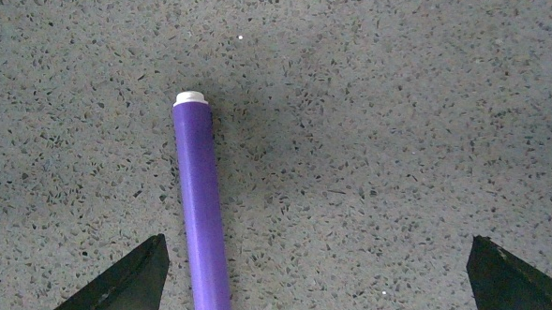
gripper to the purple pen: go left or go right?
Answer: To reach the purple pen, the hand has to go left.
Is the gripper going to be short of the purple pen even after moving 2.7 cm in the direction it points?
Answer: Yes
